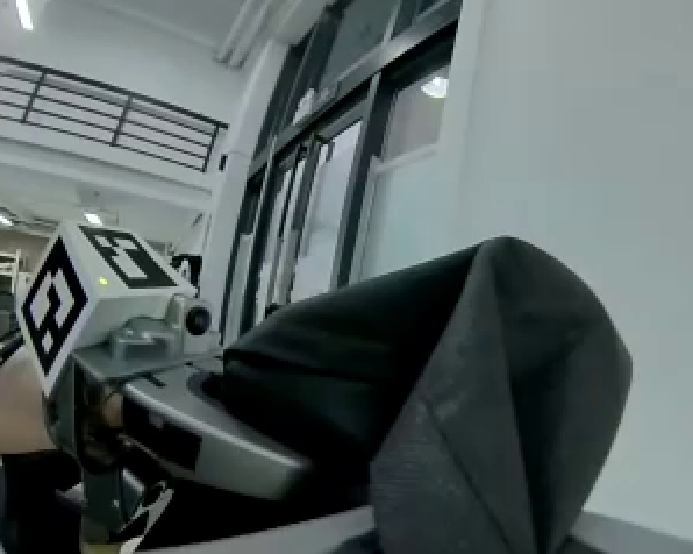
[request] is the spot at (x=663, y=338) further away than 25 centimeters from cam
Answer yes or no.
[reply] Yes.
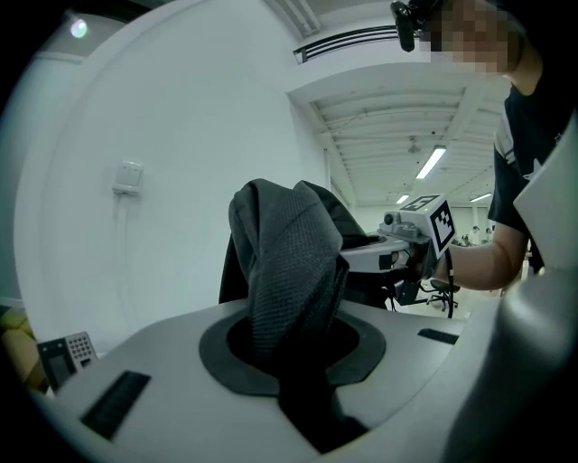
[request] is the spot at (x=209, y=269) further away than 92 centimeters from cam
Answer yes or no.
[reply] No.
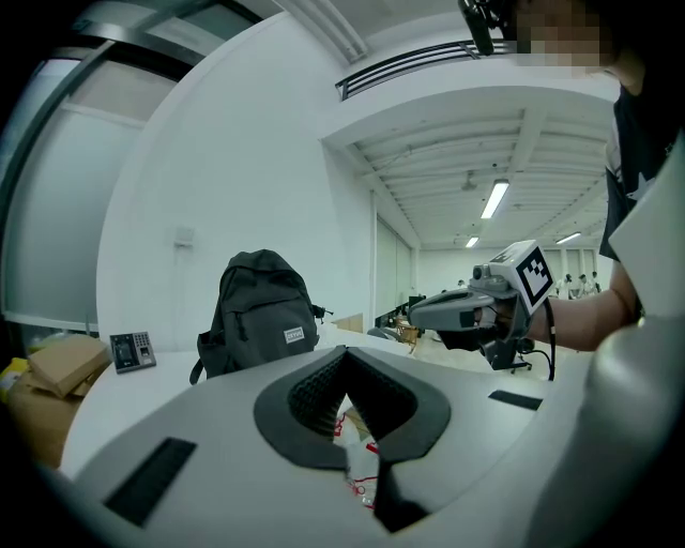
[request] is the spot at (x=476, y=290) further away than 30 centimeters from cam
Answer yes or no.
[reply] No.
